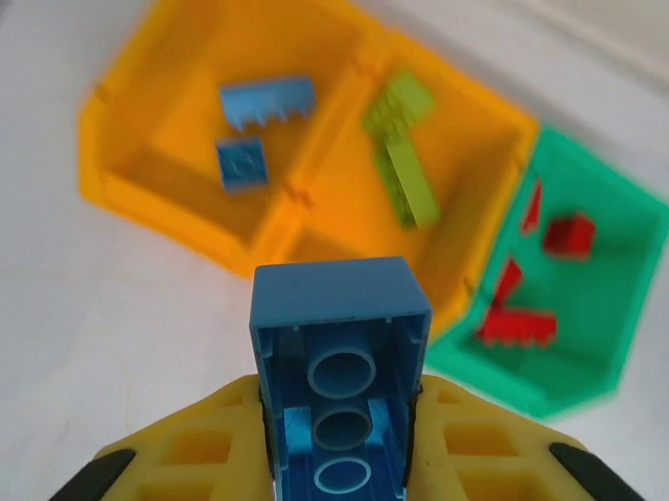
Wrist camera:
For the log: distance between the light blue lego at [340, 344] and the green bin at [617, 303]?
28.9 centimetres
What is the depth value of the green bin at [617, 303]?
28.7 centimetres
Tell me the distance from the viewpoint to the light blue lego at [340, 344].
7.8 centimetres
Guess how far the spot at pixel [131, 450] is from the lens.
6.3 centimetres
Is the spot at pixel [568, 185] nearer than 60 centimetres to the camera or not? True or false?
true
